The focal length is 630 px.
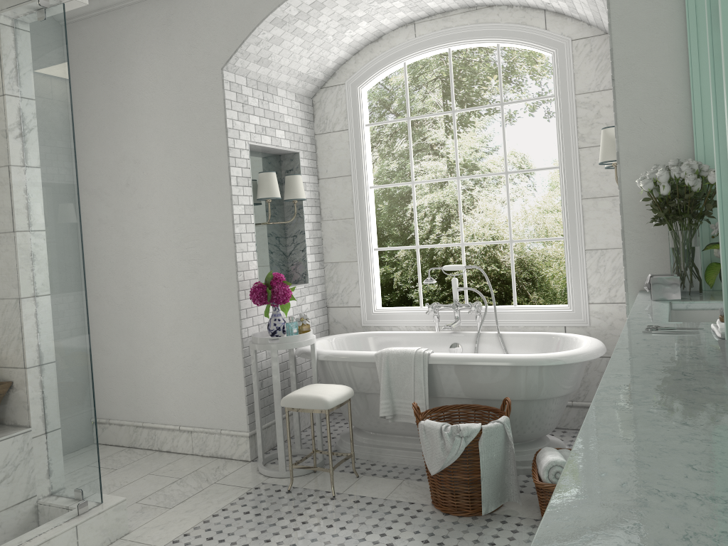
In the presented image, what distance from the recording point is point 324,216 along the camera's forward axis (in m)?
5.45

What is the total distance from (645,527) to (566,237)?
157 inches

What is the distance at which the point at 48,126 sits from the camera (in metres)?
3.20

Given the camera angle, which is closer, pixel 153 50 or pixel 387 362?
pixel 387 362

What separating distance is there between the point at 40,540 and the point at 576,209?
3.81 m

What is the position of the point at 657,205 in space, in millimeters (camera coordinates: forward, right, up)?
(2960, 1378, 191)

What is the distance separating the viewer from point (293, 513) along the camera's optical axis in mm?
3527

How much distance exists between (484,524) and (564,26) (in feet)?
11.0

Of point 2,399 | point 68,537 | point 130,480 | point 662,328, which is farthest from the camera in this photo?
point 130,480

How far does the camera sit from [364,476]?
3996mm

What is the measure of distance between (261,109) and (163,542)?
299 cm

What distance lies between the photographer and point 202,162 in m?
4.48

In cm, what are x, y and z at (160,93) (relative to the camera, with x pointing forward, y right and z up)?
(462, -150, 112)

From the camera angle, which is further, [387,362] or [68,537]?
[387,362]

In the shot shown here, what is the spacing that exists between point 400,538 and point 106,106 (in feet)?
12.3

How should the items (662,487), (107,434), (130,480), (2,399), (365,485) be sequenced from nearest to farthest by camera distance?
(662,487)
(2,399)
(365,485)
(130,480)
(107,434)

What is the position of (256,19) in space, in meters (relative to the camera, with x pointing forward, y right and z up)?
(4.23, -0.72, 1.52)

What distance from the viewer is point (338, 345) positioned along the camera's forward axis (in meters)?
4.90

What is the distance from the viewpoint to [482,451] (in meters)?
3.24

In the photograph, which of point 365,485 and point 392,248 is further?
point 392,248

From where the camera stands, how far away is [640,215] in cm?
325

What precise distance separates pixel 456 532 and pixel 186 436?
231 cm

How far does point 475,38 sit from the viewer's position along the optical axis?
480 centimetres
